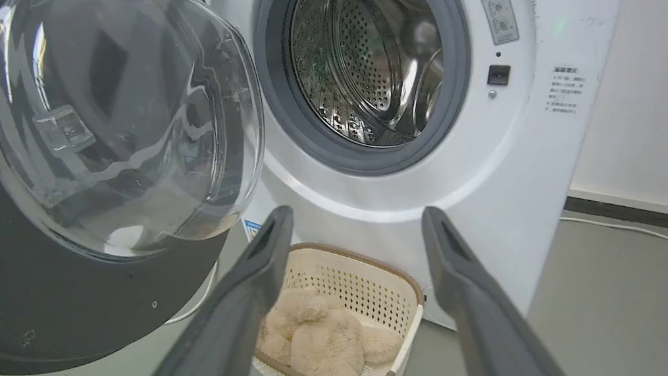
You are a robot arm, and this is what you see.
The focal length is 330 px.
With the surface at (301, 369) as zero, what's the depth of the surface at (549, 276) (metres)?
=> About 0.197 m further away.
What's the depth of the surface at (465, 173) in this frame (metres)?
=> Its depth is about 0.434 m.
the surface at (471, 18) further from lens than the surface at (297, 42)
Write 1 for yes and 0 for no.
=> 0
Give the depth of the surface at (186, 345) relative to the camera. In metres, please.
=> Looks like 0.066 m.
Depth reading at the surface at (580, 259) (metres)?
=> The camera is 0.726 m from the surface at (580, 259).
